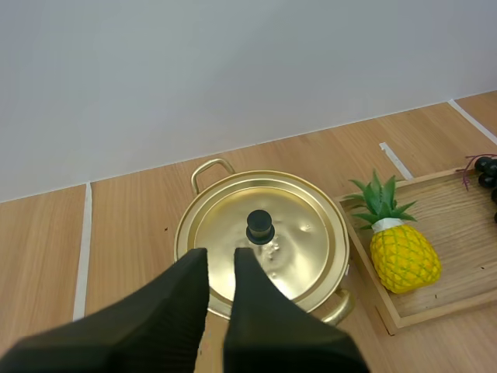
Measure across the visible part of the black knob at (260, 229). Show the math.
Actual size ~ 3.4 cm
Endpoints: (260, 210), (260, 245)
Size in the image = 245 - 210 = 35 px
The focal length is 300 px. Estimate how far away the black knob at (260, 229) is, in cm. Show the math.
Depth = focal length * actual size / size in the image = 300 * 3.4 / 35 = 29.1 cm
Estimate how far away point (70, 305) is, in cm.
33.8
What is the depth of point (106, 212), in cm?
41.6
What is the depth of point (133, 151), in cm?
43.1
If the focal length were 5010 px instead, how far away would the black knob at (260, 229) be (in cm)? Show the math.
Depth = focal length * actual size / size in the image = 5010 * 3.4 / 35 = 486.7 cm
